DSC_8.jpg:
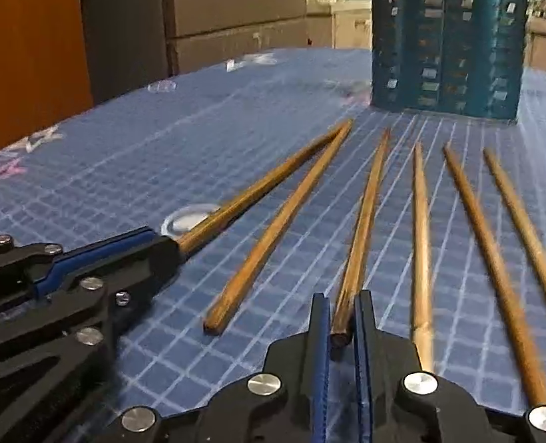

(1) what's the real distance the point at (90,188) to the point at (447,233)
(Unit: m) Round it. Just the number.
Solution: 0.23
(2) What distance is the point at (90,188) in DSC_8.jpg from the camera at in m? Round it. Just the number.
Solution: 0.27
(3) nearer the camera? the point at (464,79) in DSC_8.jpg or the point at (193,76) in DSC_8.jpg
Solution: point at (464,79) in DSC_8.jpg
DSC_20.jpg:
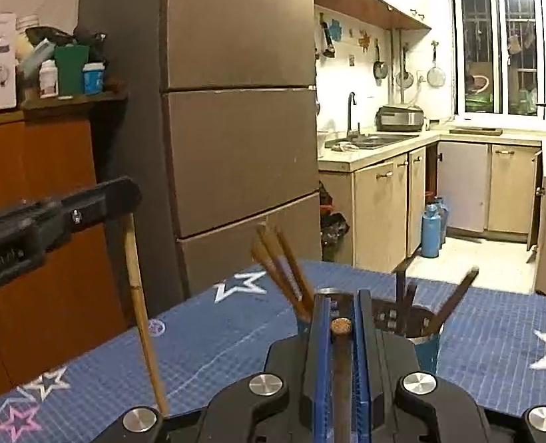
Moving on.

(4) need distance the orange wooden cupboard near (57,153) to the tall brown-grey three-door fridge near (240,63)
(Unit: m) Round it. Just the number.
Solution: 0.52
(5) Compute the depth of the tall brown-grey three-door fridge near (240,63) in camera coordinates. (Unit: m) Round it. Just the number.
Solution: 1.00
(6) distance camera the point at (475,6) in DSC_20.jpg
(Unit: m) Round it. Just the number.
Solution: 2.77
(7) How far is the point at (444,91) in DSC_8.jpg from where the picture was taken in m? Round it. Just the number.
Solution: 0.33
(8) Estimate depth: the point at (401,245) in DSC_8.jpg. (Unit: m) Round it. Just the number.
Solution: 0.18
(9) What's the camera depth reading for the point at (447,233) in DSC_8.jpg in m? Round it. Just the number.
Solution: 0.19
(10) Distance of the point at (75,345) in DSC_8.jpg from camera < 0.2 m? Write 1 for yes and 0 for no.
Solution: 1
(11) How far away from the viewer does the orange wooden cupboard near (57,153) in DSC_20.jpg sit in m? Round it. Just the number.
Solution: 0.92
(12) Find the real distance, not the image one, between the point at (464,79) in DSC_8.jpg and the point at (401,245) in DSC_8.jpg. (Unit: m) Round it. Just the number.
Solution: 0.22
